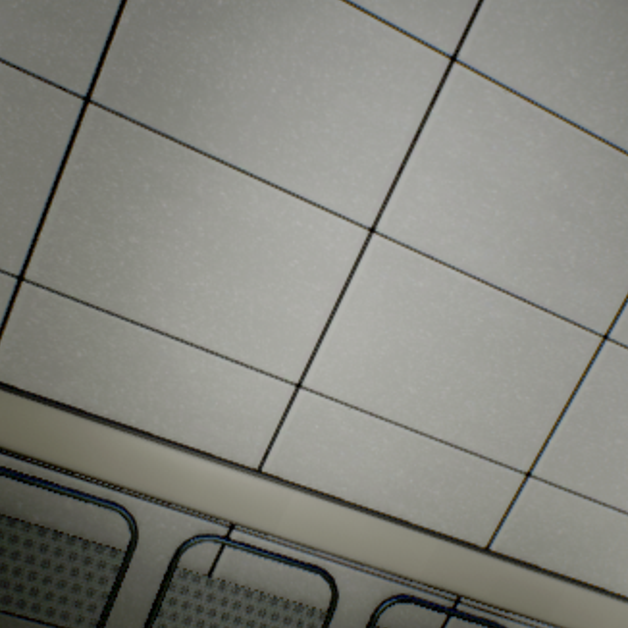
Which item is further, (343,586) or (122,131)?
(343,586)

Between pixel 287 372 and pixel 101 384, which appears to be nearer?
pixel 101 384

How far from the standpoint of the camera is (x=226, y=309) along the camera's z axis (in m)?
1.69

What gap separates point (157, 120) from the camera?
1530mm

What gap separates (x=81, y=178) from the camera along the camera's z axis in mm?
1524

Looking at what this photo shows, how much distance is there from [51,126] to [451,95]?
104 centimetres

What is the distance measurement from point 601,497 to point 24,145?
2041 millimetres

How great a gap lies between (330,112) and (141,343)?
0.80 meters

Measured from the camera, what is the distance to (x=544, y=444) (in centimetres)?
201

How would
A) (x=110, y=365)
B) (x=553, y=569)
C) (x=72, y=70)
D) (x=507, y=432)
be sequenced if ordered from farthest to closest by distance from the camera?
(x=553, y=569) > (x=507, y=432) > (x=110, y=365) > (x=72, y=70)

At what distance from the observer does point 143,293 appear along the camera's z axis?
5.34ft

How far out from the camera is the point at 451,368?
188cm

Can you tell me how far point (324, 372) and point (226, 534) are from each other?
23.0 inches

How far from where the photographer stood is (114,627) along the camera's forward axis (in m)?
1.85

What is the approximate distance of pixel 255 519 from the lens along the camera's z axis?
1810 mm

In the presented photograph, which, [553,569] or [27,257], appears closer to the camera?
[27,257]

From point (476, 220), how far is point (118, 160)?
99 centimetres

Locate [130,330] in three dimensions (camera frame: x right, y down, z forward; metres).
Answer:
(-0.51, 0.04, 1.64)

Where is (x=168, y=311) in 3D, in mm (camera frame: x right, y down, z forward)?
(-403, -8, 1653)

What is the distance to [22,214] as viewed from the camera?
4.96 feet

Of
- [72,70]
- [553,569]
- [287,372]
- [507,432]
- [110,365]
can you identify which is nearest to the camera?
[72,70]

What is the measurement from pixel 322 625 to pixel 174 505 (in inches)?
23.6

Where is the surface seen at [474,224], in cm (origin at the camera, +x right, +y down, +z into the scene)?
(44, -25, 178)
